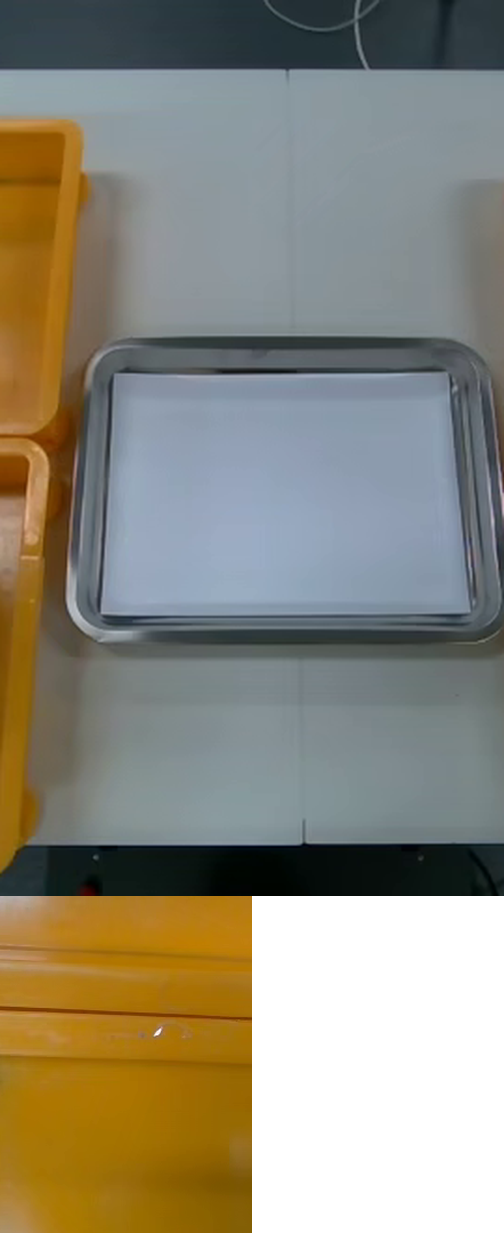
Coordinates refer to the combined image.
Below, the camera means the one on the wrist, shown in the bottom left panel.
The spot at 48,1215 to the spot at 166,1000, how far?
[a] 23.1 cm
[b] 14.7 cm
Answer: [b]
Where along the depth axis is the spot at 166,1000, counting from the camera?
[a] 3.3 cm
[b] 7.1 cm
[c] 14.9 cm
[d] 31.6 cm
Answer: [c]
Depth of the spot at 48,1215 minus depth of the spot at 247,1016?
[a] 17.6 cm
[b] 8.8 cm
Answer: [b]
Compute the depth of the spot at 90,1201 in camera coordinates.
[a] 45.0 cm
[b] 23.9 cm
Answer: [b]
